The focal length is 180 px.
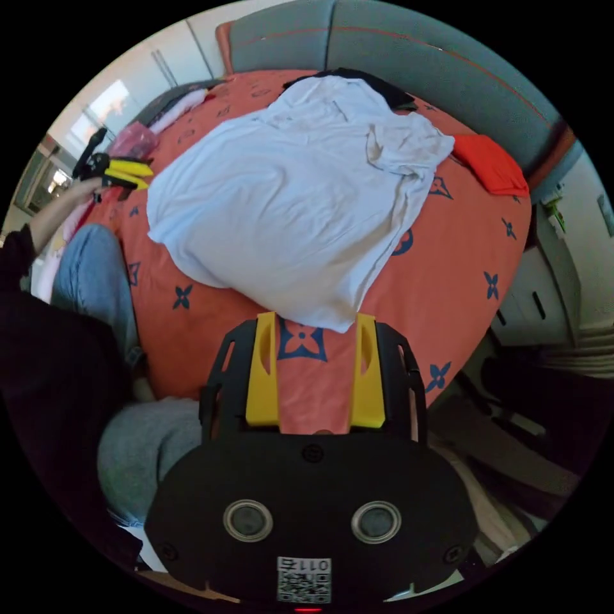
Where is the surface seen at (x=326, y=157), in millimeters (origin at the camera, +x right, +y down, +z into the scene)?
(36, -295, 267)

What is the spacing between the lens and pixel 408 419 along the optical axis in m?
0.056

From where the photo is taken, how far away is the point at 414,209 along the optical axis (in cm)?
22.8

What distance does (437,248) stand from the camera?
0.743ft

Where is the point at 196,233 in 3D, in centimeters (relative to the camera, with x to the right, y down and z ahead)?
(-19.7, -14.1, 26.5)

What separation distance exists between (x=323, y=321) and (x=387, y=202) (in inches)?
8.31

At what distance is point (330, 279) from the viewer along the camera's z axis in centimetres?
23.1

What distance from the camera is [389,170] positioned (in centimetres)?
23.8

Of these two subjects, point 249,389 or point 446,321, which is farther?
point 446,321

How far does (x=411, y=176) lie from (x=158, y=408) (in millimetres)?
518

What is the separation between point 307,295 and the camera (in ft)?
0.754

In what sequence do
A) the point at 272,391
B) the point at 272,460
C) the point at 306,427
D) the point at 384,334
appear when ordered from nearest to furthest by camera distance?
the point at 272,460 < the point at 272,391 < the point at 384,334 < the point at 306,427

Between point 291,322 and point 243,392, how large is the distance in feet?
0.538

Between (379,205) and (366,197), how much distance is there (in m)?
0.025

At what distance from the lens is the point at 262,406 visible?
0.063 metres

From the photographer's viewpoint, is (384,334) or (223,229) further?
(223,229)

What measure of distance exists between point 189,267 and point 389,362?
31.4 centimetres

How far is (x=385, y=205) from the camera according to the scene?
0.234 meters

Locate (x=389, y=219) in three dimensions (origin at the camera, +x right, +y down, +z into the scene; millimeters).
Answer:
(122, -139, 233)

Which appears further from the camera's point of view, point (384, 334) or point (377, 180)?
point (377, 180)

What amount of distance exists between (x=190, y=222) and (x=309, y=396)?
0.357m

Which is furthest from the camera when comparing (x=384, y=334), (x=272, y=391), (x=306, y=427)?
(x=306, y=427)

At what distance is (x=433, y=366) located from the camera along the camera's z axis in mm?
208
